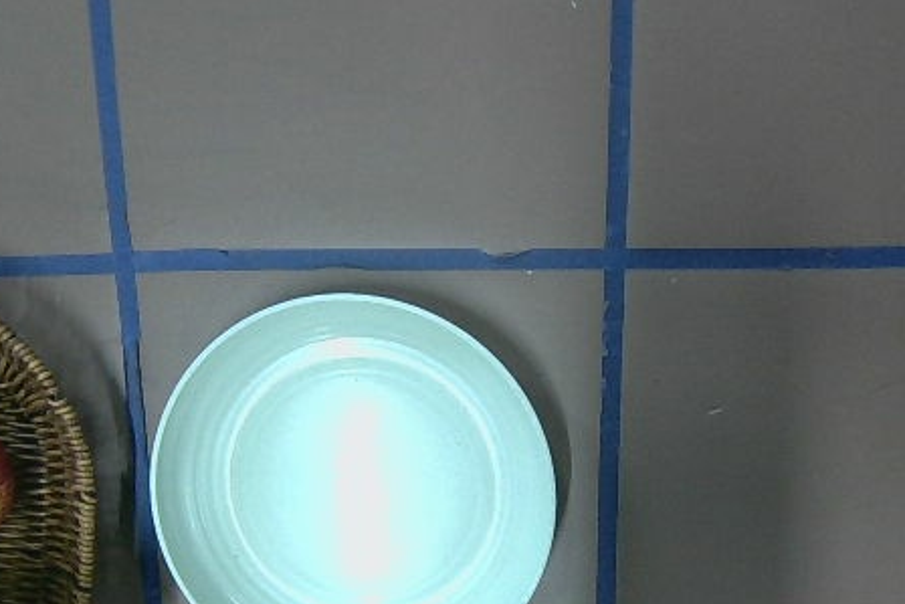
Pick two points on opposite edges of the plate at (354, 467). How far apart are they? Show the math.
Physical size ≈ 19.5 cm
Edge pixels: (152, 492), (554, 492)
Apparent size = 554 - 152 = 402 px
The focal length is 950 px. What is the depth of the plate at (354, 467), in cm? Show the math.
Depth = focal length · physical size / apparent size = 950 · 19.5 / 402 = 46.1 cm
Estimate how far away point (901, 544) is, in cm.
47.2
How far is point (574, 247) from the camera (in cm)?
44.8
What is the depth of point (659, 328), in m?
0.454
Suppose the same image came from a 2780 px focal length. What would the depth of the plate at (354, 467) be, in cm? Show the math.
Depth = focal length · physical size / apparent size = 2780 · 19.5 / 402 = 134.9 cm
